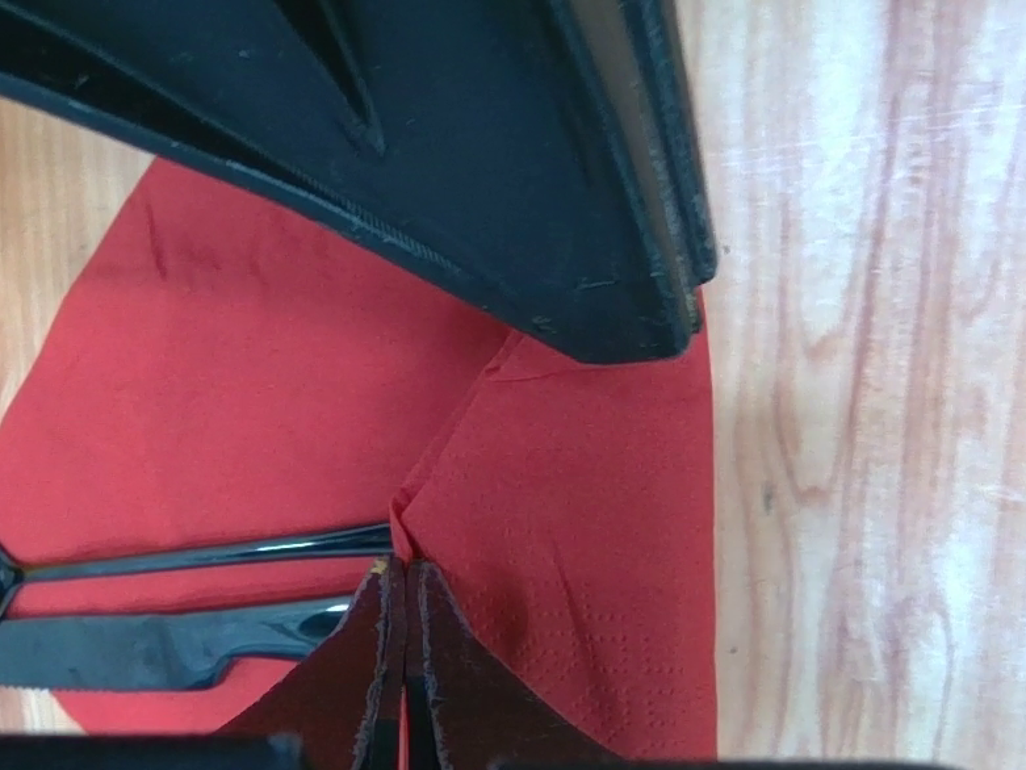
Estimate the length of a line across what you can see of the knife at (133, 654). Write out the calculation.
Real size: about 1.8 cm
Edges: (131, 616), (136, 690)
Apparent size = sqrt((136 - 131)^2 + (690 - 616)^2) = 74 px
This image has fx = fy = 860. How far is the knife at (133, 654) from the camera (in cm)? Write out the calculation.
Depth = focal length * real size / apparent size = 860 * 1.8 / 74 = 20.9 cm
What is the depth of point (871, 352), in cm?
13.8
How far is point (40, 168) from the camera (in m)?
0.195
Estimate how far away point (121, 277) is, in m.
0.190
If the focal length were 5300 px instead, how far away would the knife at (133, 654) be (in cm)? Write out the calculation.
Depth = focal length * real size / apparent size = 5300 * 1.8 / 74 = 128.9 cm
